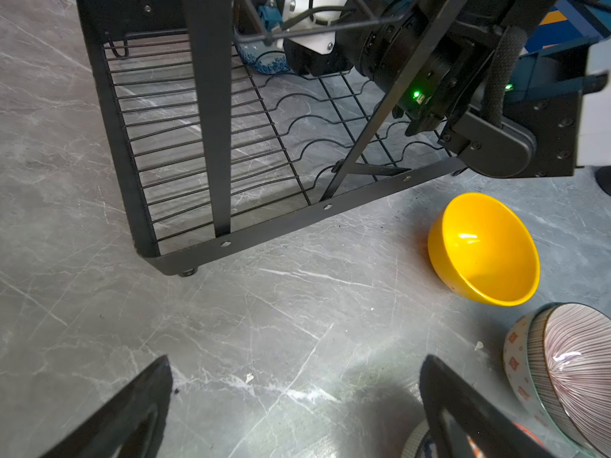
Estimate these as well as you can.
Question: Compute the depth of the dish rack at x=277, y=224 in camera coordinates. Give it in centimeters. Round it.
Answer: 23 cm

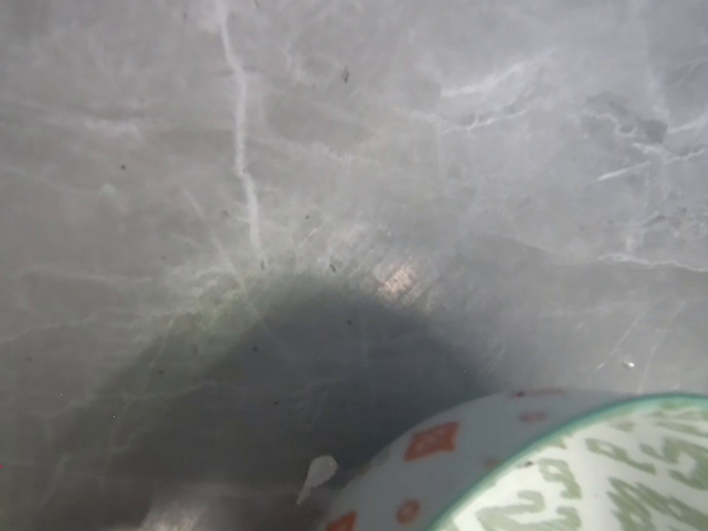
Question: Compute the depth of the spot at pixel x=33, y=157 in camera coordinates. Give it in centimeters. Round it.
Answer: 9 cm

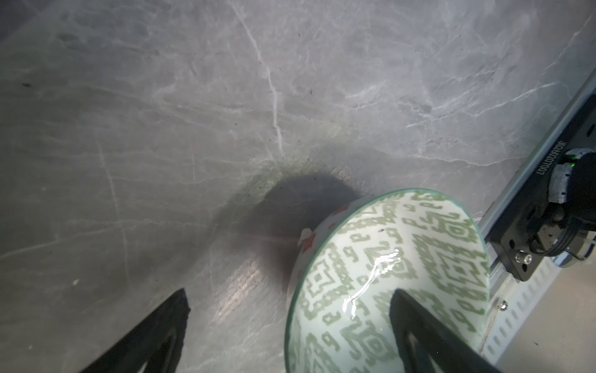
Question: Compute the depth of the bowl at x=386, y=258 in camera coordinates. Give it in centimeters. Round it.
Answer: 15 cm

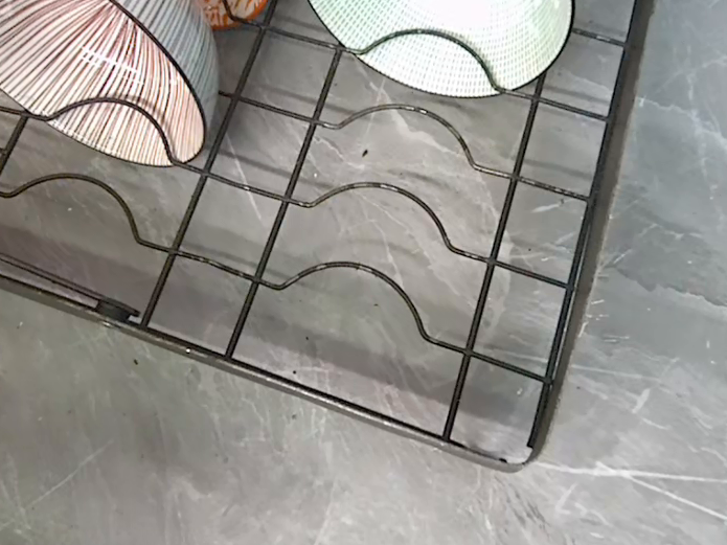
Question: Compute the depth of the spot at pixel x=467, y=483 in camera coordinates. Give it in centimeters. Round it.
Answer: 28 cm

